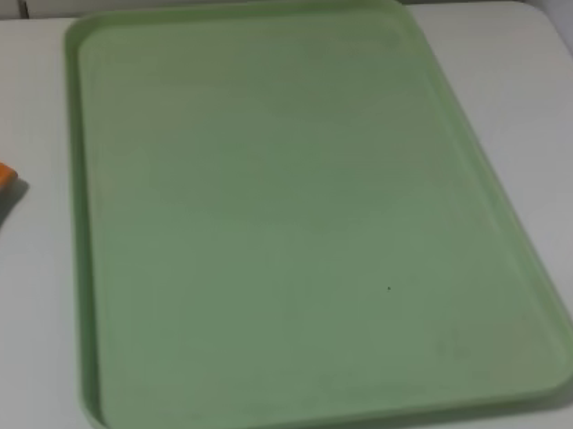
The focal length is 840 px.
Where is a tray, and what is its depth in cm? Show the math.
Position in the image: (304, 253)
Edge pixels: (77, 235), (503, 193)
Size in pixels = √((503 - 77)² + (235 - 193)²) = 428 px
Real size ≈ 25.3 cm
Depth = focal length × real size / size in pixels = 840 × 25.3 / 428 = 49.7 cm
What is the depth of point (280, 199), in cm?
50.5
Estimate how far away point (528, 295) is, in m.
0.464
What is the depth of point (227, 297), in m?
0.458
